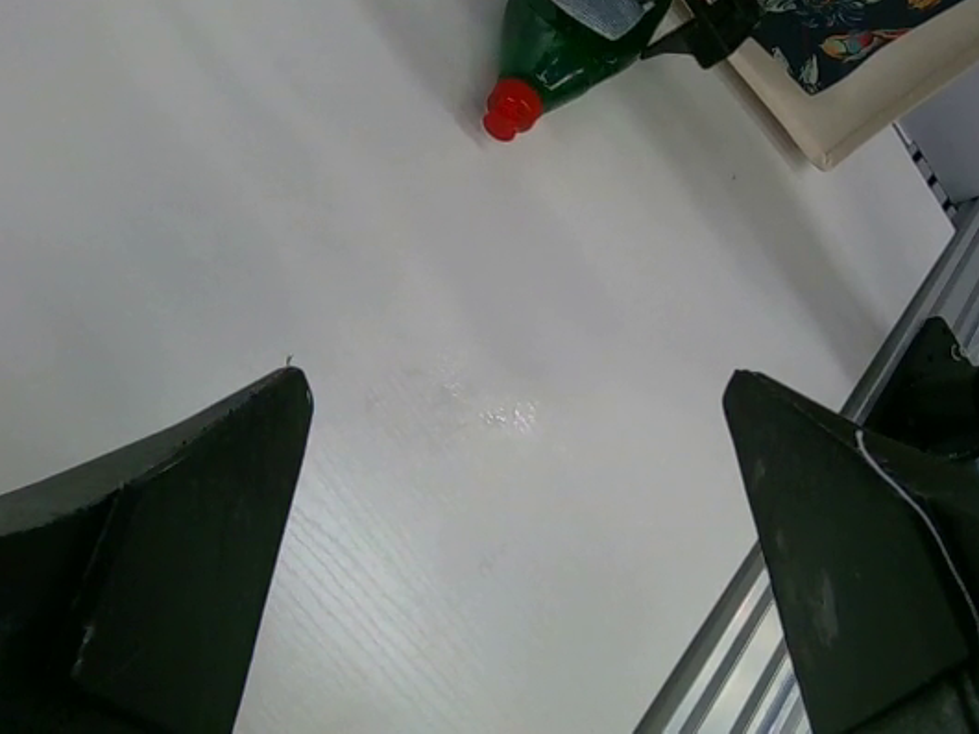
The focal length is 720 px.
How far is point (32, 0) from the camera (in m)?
0.315
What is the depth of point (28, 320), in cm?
28.5
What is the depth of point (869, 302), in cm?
58.9
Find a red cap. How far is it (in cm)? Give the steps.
Position in the image: (512, 110)
Opposite edges: (491, 136), (528, 86)
Apparent span = √((528 − 491)² + (136 − 86)²) = 62 px
Actual span ≈ 3.6 cm
Depth = focal length × actual span ÷ apparent span = 720 × 3.6 ÷ 62 = 41.8 cm
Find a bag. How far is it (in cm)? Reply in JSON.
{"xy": [898, 13], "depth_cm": 46.4}
